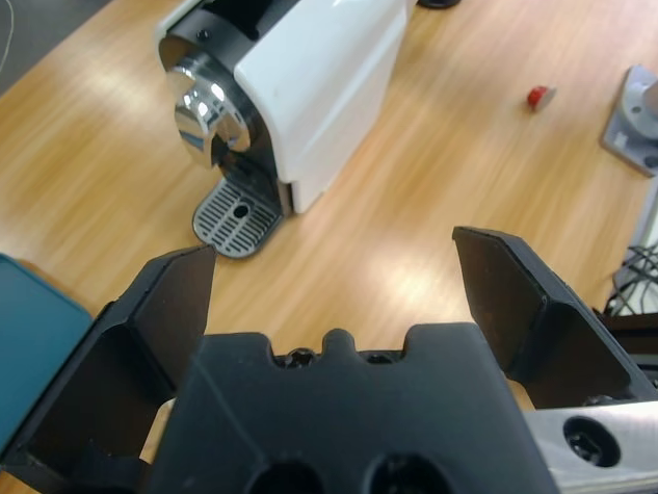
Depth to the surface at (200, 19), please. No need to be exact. Maybe 186 mm.
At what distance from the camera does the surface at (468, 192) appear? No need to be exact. 403 mm, roughly.
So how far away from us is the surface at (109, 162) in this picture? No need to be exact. It's 379 mm away.
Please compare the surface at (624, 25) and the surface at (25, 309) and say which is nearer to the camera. the surface at (25, 309)
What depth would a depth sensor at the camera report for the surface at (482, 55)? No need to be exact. The camera is 468 mm from the surface at (482, 55).
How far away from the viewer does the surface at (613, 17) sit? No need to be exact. Estimated at 520 mm.
